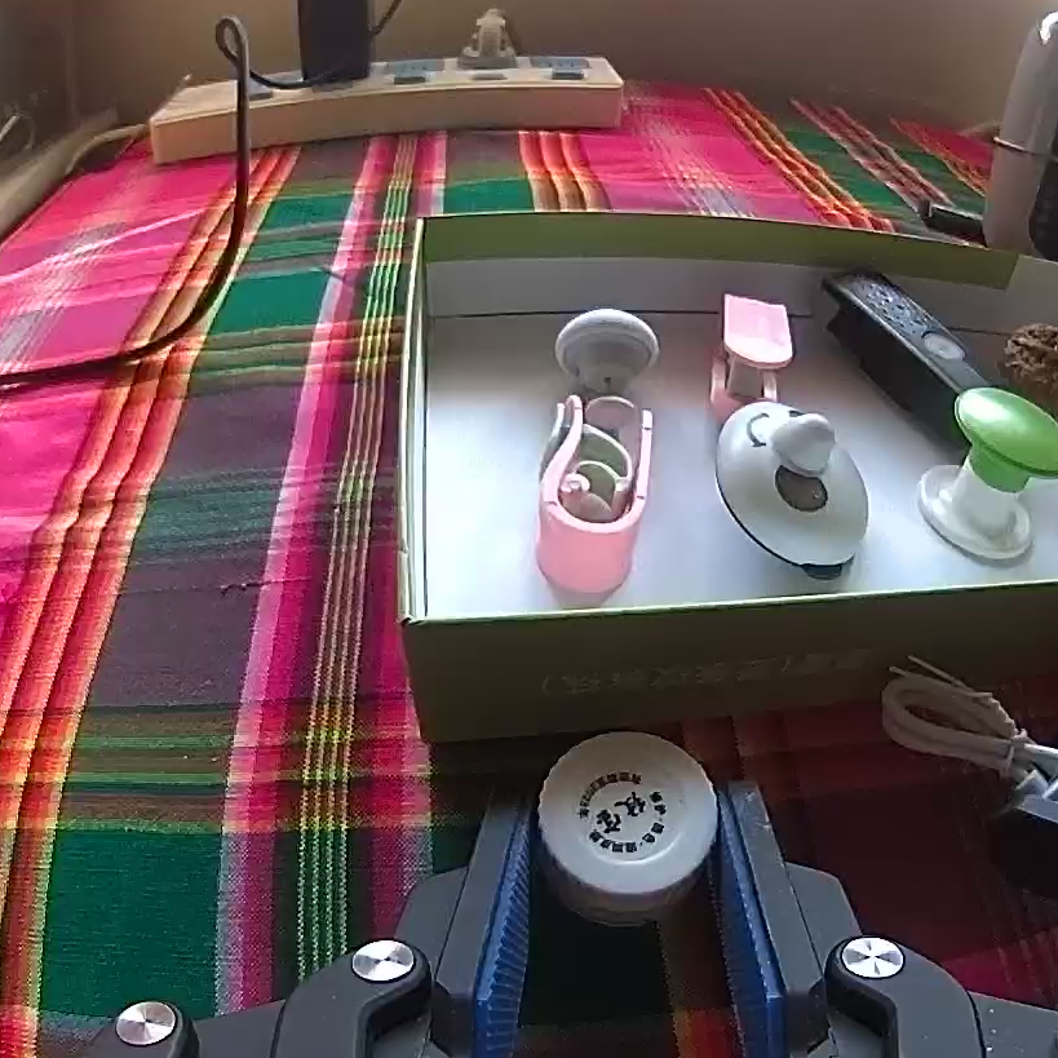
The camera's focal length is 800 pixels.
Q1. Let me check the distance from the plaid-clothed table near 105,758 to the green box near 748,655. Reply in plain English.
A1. roughly 0.124 m

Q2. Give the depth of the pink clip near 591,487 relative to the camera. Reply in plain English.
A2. Depth: 0.162 m.

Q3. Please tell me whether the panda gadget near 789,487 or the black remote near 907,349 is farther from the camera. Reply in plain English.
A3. The more distant is the black remote.

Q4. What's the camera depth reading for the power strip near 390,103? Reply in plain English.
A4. Close to 0.333 m.

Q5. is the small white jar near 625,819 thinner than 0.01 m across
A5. No

